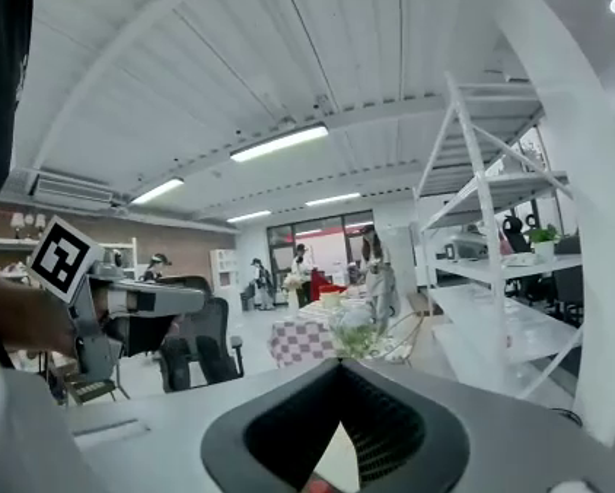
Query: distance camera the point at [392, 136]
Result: 285.1 cm
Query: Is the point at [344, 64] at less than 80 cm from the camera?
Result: no
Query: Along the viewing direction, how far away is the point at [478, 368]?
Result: 127.2 cm
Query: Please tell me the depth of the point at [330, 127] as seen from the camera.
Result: 236.7 cm
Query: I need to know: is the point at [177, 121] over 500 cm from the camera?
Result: no
